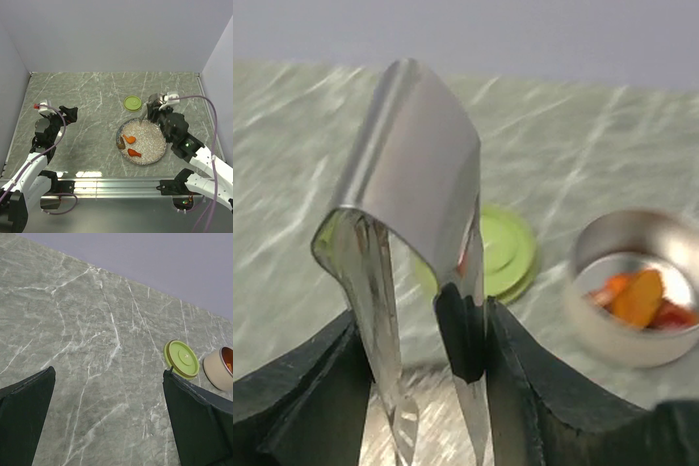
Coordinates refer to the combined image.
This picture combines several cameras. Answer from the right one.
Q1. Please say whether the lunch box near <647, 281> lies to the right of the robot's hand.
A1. yes

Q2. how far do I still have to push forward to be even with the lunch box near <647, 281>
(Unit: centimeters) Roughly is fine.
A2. 16 centimeters

